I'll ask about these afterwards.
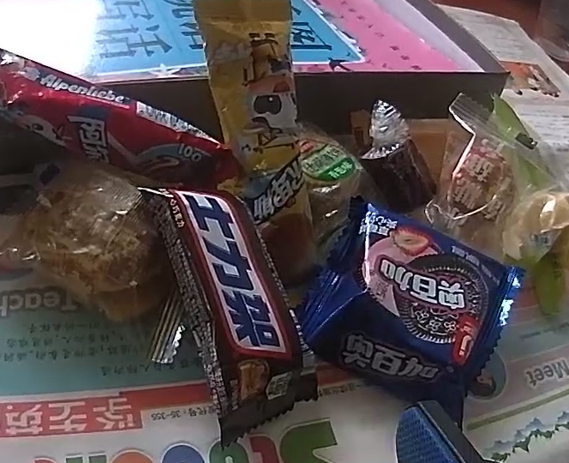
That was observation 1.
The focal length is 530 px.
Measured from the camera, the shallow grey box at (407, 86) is 250 mm away.
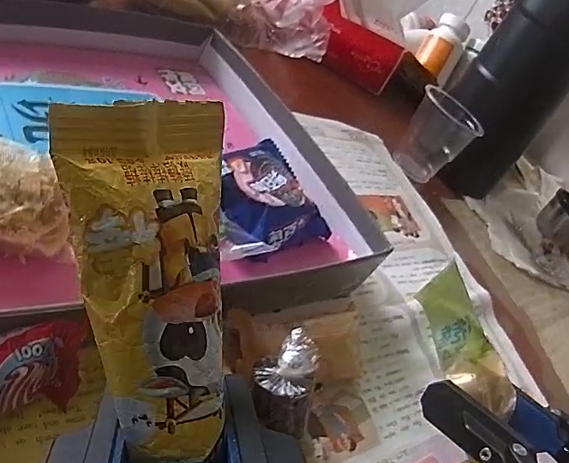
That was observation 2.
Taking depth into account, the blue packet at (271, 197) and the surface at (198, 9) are 278 mm apart.
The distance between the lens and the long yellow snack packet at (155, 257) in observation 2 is 88 mm.
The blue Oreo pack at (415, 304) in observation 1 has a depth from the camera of 171 mm.
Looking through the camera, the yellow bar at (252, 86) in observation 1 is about 179 mm away.
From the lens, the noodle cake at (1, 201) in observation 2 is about 175 mm away.
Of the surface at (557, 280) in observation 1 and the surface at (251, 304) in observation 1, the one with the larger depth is the surface at (557, 280) in observation 1.
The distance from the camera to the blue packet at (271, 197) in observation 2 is 265 mm.
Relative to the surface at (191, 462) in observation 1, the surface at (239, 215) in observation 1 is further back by 23 mm.
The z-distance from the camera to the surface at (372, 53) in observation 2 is 559 mm.
